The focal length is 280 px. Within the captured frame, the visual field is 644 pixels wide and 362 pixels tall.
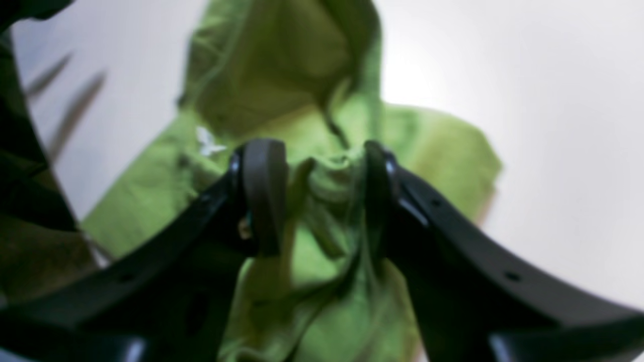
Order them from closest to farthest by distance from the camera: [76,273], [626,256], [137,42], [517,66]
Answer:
[626,256], [517,66], [137,42], [76,273]

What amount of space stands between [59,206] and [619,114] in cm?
116.6

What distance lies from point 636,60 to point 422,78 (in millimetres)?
137

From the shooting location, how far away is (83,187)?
21.2 centimetres

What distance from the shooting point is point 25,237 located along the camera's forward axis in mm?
1166

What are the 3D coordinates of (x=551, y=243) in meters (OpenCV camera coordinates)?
(0.125, 0.034, 0.149)

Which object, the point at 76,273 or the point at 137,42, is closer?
the point at 137,42

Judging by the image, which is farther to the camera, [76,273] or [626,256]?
[76,273]

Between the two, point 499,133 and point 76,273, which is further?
point 76,273

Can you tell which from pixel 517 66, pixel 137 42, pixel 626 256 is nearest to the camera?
pixel 626 256

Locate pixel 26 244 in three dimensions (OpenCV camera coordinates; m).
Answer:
(-1.259, 0.269, 1.152)

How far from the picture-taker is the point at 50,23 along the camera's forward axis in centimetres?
29.6

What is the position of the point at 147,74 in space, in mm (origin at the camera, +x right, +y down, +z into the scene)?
(-156, -95, 243)

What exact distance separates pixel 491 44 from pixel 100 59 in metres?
0.341

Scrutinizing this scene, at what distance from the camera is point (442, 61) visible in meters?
0.200

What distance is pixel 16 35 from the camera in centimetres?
30.0

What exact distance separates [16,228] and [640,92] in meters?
1.873

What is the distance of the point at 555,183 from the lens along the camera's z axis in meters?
0.159

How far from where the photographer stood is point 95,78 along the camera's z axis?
0.829 feet

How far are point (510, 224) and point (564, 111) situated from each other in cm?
8.5

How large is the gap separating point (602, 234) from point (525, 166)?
0.168ft

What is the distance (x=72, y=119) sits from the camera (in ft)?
0.786

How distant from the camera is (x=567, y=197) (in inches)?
6.13
